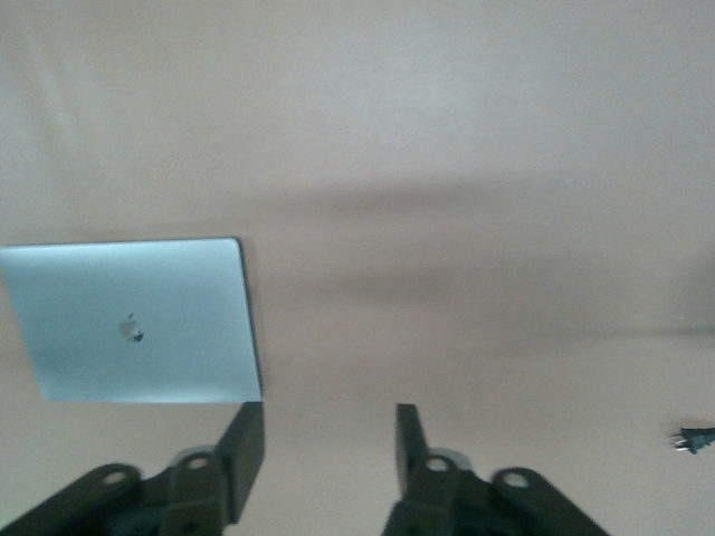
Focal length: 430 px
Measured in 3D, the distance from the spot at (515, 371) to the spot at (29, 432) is 659 mm.
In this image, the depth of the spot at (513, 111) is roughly 426 mm.
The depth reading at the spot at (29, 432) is 598 mm.
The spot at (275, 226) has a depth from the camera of 482 mm.
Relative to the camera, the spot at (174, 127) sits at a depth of 460 mm.
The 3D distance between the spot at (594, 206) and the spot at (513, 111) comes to 131 mm.
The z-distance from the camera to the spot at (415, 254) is 477 mm.
